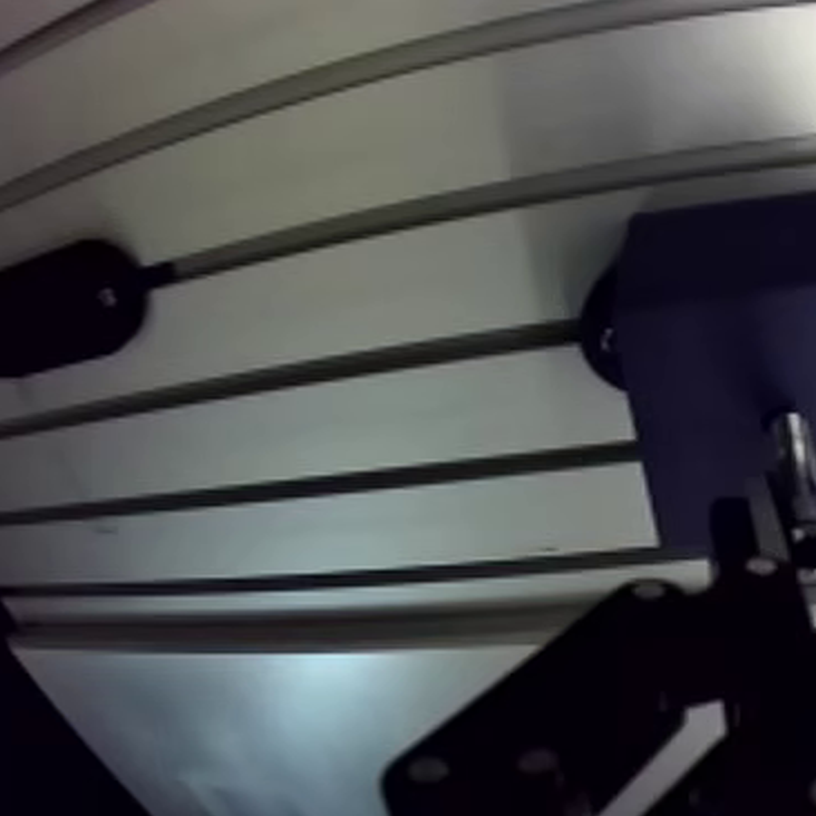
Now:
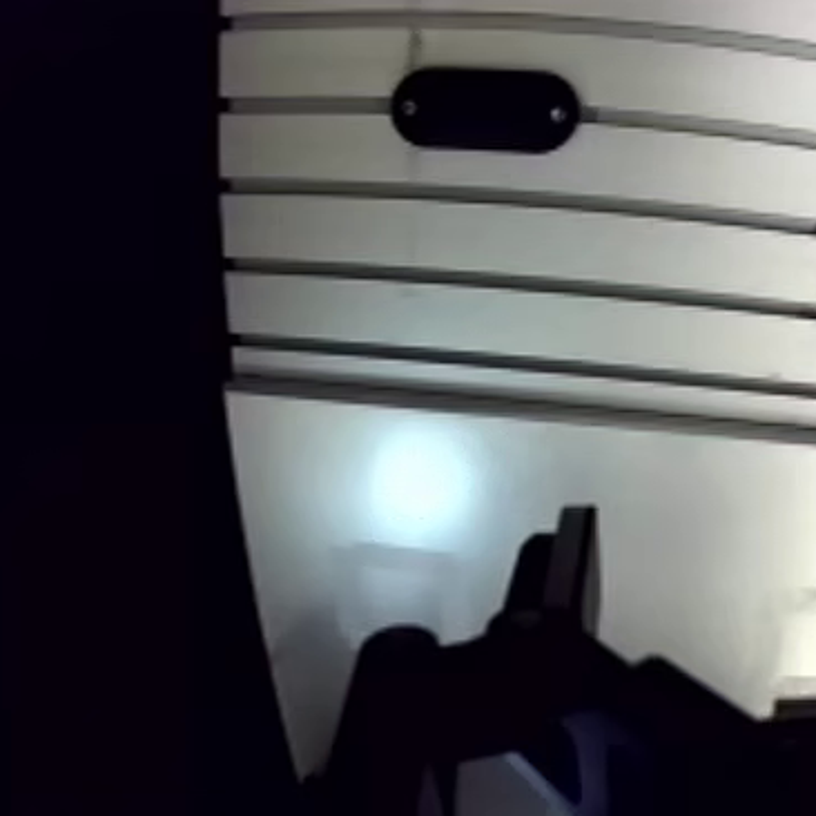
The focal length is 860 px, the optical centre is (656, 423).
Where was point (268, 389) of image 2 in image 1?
[42, 641]
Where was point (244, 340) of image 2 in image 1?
[7, 590]
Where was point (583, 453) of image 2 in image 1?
[354, 676]
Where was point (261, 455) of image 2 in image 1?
[73, 699]
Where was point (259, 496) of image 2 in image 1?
[94, 732]
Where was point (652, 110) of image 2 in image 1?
[221, 243]
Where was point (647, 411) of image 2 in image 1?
[411, 614]
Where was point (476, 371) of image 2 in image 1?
[208, 596]
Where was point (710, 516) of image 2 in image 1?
hidden
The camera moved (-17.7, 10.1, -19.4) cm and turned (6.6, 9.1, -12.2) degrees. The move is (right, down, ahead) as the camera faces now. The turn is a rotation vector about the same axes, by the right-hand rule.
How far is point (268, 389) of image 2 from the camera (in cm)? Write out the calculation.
Match in image 1: (42, 641)
Lens distortion: too large to triangulate
Depth by eye ~ 50.5 cm
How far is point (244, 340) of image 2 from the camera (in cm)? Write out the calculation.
Match in image 1: (7, 590)
Lens distortion: too large to triangulate
Depth by eye ~ 50.4 cm
